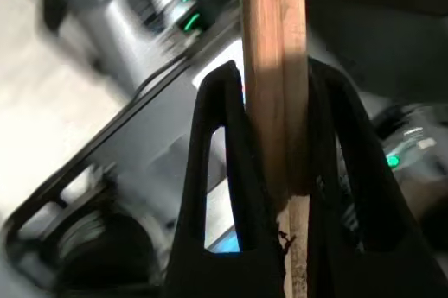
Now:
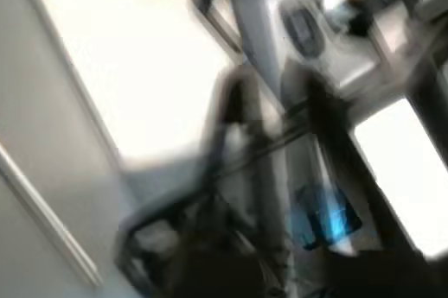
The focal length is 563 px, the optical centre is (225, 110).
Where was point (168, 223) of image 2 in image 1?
[52, 203]
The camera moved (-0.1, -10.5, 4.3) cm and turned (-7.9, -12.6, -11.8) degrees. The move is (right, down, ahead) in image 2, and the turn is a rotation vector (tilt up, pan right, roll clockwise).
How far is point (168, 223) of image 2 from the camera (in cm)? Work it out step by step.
Same point in image 1: (52, 203)
Lens distortion: small
Without the rotation = (52, 203) rotated by (7.9, 12.6, 11.8) degrees = (175, 100)
Shift in y = 100 - 223 = -123 px
Pixels from centre = 100 - 110 = -10 px
Depth = (focal length * move down - pixels from centre * move ahead) / shift = (563 * (-10.5) - (-10) * 4.3) / (-123) = (-5911.5 - (-43)) / (-123) = -5868.5 / (-123) = 47.7 cm
